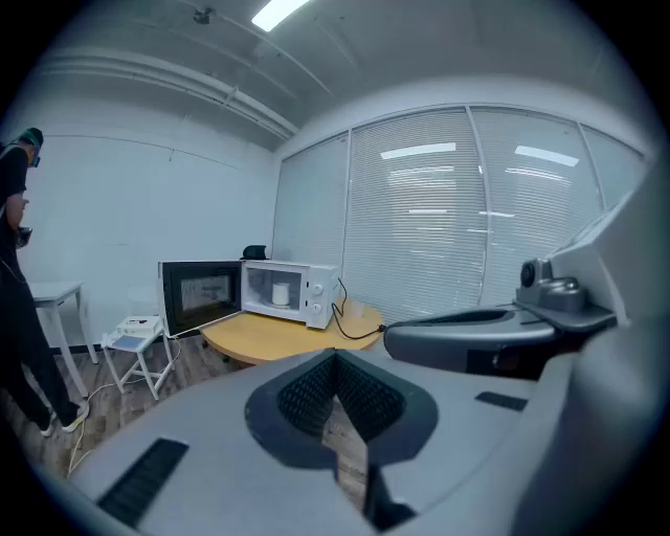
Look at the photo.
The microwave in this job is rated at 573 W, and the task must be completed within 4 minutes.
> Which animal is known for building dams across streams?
The beaver
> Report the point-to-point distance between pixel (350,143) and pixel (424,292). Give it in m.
1.557 m
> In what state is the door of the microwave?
The door of the microwave is open.
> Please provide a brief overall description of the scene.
The photo shows a room with pale walls, a wood-look floor and large windows covered by blinds. A white microwave rests on a yellowish table near the centre, while a person in dark clothing stands at the left beside a white table. Grey robotic equipment occupies the foreground and the right side.
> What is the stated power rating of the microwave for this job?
573 W
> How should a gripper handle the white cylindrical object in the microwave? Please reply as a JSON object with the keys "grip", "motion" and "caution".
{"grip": "hold the sides gently and evenly", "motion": "lift slightly, keep it upright and withdraw it slowly", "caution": "avoid striking the microwave's interior, and treat the object as possibly hot or full"}
